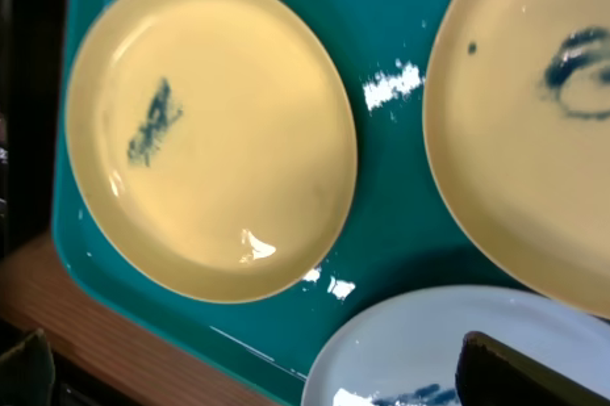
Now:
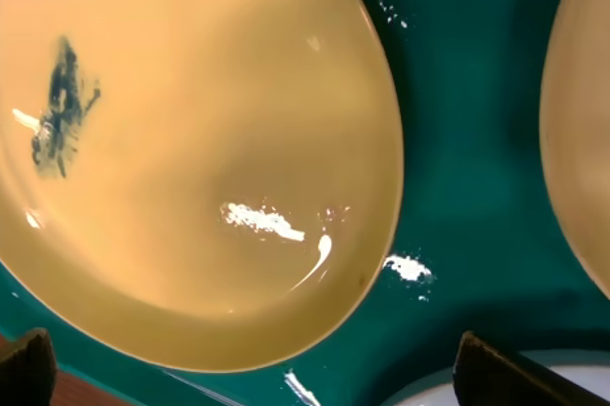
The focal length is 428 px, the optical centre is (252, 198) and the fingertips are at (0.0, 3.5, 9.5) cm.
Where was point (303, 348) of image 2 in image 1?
[289, 283]
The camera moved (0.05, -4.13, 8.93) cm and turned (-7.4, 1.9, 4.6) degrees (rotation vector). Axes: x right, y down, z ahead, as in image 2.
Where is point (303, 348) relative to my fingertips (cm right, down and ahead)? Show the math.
Same point in image 1: (289, 283)
Lens distortion: small
Corrected for the turn = (289, 283) rotated by (7.4, -1.9, -4.6) degrees = (279, 224)
Shift in y = 224 - 348 = -124 px
Pixels from centre = 224 - 198 = 26 px
Depth = (focal length * move down - pixels from centre * move ahead) / shift = (428 * (-4.13) - 26 * 8.93) / (-124) = (-1767.64 - 232.18) / (-124) = -1999.82 / (-124) = 16.1 cm
Right of the camera = (x - centre x) * depth / focal length = (303 - 252) * 16.1 / 428 = 1.9 cm
Down from the camera = (y - centre y) * depth / focal length = (348 - 198) * 16.1 / 428 = 5.6 cm
From the fingertips = (right, down, depth) - fingertips = (1.9, 5.6, 16.1) - (0.0, 3.5, 9.5) = (1.9, 2.1, 6.6) cm
Between the fingers? no
